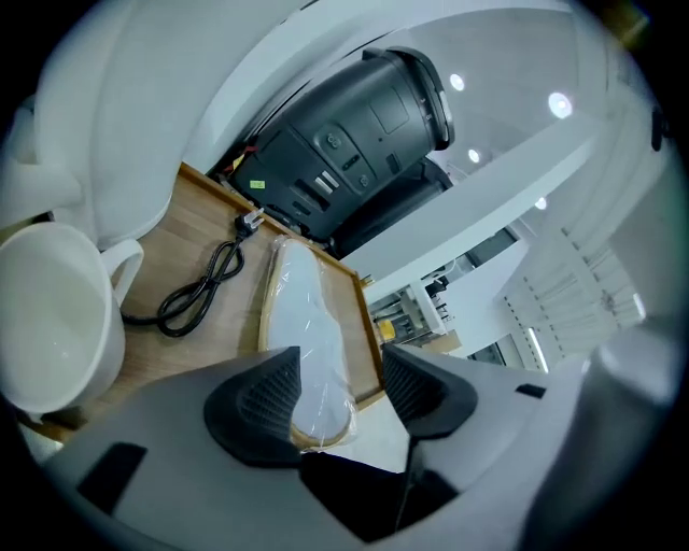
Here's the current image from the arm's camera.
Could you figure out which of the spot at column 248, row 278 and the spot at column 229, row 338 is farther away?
Of the spot at column 248, row 278 and the spot at column 229, row 338, the more distant from the viewpoint is the spot at column 248, row 278.
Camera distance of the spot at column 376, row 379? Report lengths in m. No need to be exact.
In camera coordinates, the spot at column 376, row 379 has a depth of 0.29 metres.
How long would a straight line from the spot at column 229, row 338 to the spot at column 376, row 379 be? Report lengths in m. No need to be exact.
Straight-line distance, the spot at column 229, row 338 to the spot at column 376, row 379: 0.28 metres.
